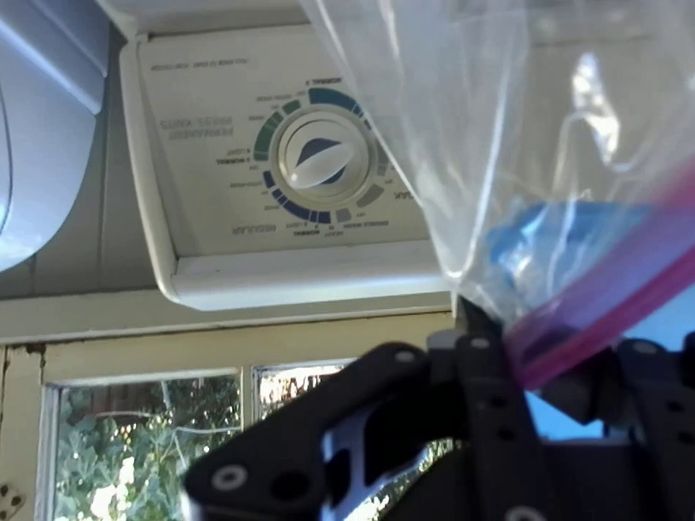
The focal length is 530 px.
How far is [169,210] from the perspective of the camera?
15.30 inches

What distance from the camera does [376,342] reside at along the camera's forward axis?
0.641 m

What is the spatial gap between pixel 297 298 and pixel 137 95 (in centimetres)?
18.0

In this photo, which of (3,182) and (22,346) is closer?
(3,182)

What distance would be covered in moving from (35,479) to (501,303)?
682 mm

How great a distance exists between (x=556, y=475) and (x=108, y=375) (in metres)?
0.662

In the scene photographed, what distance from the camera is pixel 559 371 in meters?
0.114

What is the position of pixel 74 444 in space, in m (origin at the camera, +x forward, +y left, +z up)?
(0.681, 0.333, -0.226)

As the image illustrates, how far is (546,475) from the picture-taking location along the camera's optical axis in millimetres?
74

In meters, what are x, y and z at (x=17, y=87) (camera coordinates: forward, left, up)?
(0.402, 0.235, 0.124)

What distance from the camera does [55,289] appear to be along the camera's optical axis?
2.209 ft

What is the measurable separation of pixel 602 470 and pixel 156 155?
35.3 centimetres

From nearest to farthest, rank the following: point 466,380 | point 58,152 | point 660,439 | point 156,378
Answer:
point 660,439
point 466,380
point 58,152
point 156,378

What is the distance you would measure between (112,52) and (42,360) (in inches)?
15.04

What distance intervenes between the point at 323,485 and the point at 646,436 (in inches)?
2.09

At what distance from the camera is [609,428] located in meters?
0.086

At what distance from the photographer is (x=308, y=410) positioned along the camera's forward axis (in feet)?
0.330

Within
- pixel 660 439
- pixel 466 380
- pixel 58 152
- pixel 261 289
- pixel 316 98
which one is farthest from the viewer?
pixel 58 152

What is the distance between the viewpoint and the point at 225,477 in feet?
0.281

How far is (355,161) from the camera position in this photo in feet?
1.207

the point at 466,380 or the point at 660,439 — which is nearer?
the point at 660,439

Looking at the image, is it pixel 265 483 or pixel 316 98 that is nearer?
pixel 265 483

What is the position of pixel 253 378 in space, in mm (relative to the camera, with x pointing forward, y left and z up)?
(651, 112, -142)
